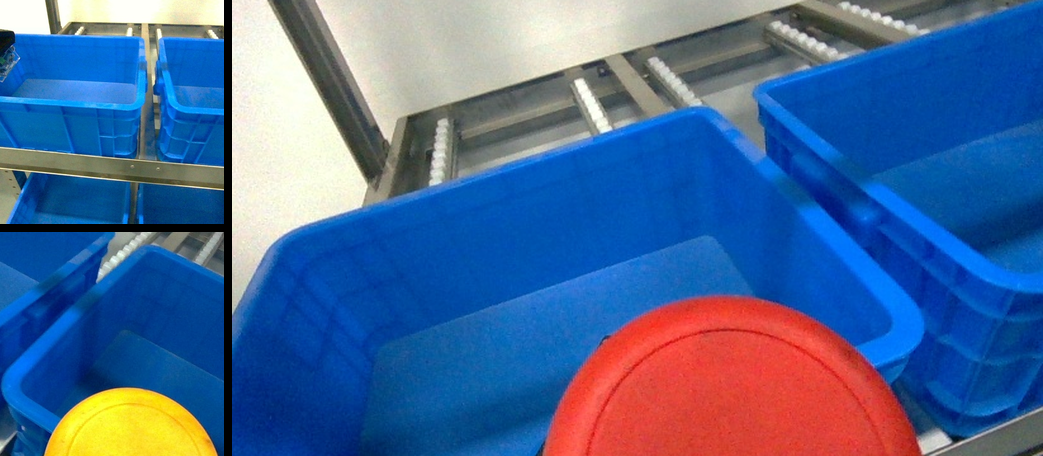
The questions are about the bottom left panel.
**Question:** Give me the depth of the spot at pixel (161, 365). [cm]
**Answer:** 50.2 cm

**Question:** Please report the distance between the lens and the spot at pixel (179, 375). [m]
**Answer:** 0.497 m

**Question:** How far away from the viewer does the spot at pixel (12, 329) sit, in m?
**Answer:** 0.299 m

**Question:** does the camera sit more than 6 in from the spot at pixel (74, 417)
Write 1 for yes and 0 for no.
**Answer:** 0

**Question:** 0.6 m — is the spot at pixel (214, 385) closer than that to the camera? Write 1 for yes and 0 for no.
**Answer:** 1

